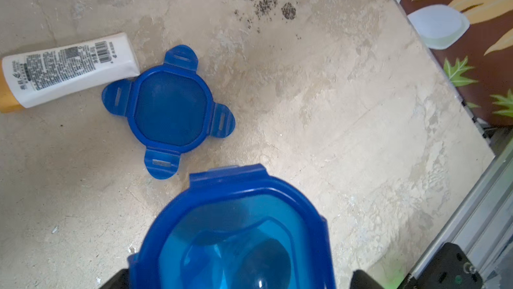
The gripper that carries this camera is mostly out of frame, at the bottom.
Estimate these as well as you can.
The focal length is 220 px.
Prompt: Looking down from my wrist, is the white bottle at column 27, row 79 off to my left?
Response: yes

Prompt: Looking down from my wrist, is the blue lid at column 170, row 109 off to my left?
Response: yes

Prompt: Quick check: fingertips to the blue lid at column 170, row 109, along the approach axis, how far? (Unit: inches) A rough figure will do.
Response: Estimated 6 inches.

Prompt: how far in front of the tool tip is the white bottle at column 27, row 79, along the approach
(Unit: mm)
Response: Approx. 129 millimeters.

